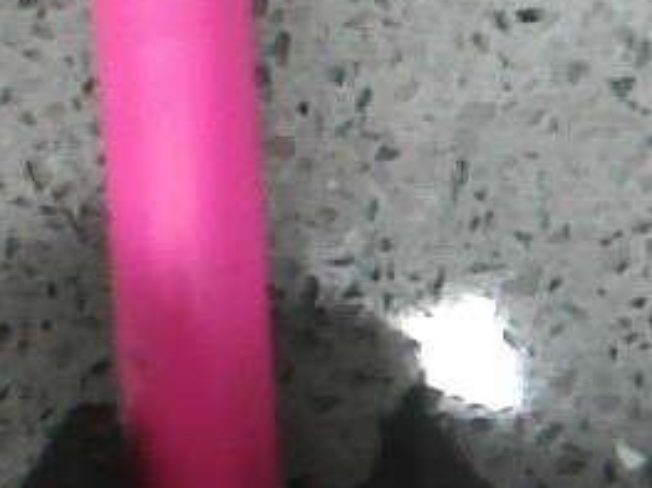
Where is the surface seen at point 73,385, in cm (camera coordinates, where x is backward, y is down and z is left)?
(-12.7, 1.5, 2.6)

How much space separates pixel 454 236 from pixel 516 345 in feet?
0.044

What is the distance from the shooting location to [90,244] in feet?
0.413

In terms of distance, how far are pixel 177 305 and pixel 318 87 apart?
0.108 ft

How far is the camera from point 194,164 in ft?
0.345

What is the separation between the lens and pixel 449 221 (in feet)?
0.427

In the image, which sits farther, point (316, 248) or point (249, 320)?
point (316, 248)

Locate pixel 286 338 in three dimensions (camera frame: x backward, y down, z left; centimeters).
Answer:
(-12.9, 1.0, 0.4)

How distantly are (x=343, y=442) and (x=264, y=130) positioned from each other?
3.4cm

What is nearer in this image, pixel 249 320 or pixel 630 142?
pixel 249 320

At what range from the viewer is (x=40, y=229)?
12.5 cm

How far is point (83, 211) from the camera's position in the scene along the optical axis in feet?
0.412

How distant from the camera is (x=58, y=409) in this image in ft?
0.418

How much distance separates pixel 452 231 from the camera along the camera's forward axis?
13.0 centimetres

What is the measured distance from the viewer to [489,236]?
0.131m

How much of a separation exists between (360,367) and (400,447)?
23 millimetres

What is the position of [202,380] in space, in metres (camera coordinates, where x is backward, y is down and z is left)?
(-0.106, 0.012, 0.011)

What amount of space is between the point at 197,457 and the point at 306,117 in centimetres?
3.9

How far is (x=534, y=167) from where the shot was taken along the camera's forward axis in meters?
0.131
